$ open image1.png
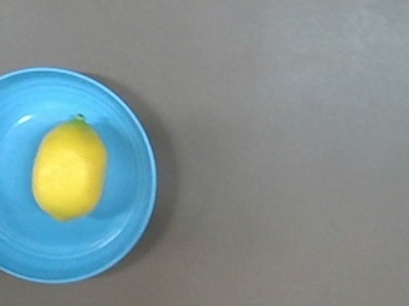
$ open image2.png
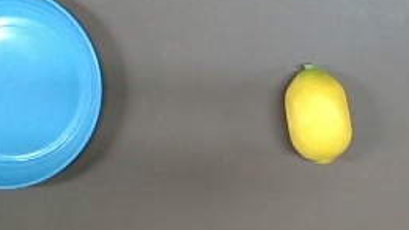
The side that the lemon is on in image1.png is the left.
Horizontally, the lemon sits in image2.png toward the right.
